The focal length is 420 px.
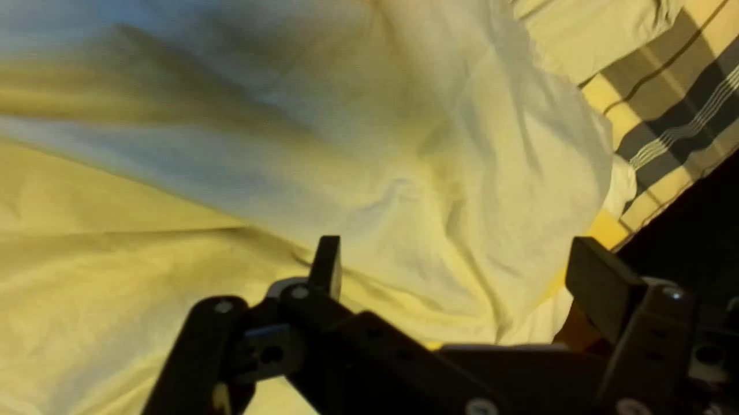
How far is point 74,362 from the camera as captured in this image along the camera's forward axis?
32.7cm

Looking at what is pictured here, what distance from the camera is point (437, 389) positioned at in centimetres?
7.3

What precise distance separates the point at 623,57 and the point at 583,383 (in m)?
0.805

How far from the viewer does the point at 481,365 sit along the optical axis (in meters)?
0.091

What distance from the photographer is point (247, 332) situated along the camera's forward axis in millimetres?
107

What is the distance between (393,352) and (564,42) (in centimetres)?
73.8

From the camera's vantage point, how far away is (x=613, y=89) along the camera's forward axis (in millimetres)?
760

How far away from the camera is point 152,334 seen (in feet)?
1.074

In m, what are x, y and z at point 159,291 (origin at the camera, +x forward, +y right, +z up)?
(0.325, -0.164, -0.063)

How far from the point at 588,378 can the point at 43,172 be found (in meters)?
0.331

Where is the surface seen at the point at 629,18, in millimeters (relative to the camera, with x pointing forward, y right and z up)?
(684, 415, 308)

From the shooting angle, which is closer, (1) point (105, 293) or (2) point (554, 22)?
(1) point (105, 293)

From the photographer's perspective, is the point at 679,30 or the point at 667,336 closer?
the point at 667,336

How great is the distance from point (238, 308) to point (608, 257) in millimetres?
115

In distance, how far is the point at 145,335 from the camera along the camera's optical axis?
0.327 m

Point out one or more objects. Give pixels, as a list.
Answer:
- pillow case (375, 144)

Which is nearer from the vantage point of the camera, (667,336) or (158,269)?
(667,336)

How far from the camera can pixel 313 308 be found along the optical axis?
10.9 centimetres
